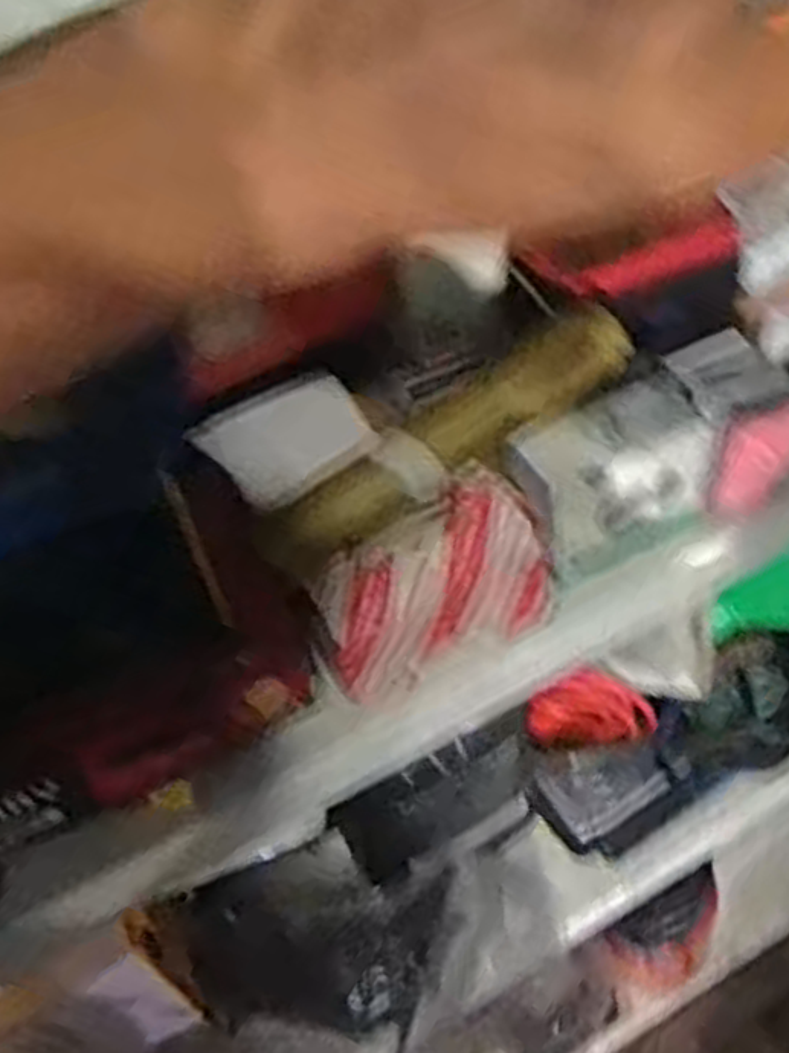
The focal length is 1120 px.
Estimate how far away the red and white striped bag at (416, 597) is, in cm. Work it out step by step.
Opposite edges: (323, 637), (542, 528)
True size ~ 14.9 cm
Size in pixels = sqrt((542 - 323)**2 + (637 - 528)**2) = 245 px
Depth = focal length * true size / size in pixels = 1120 * 14.9 / 245 = 68.1 cm
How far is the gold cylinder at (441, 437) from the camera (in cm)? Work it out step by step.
Opposite edges: (269, 559), (621, 323)
True size ~ 25.4 cm
Size in pixels = sqrt((621 - 269)**2 + (559 - 323)**2) = 424 px
Depth = focal length * true size / size in pixels = 1120 * 25.4 / 424 = 67.1 cm
